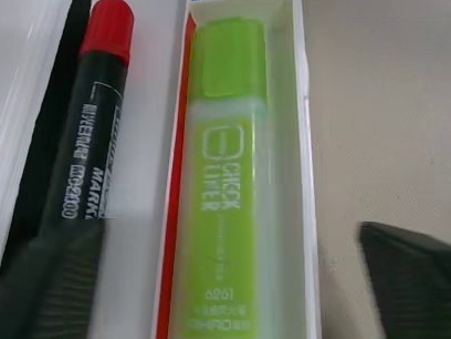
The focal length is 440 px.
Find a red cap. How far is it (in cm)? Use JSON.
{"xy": [109, 30], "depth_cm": 14.2}
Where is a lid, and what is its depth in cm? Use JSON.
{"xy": [228, 69], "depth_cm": 13.2}
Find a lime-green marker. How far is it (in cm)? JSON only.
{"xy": [222, 320], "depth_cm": 10.0}
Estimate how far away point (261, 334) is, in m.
0.098
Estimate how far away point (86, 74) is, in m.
0.133
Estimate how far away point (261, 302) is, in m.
0.102
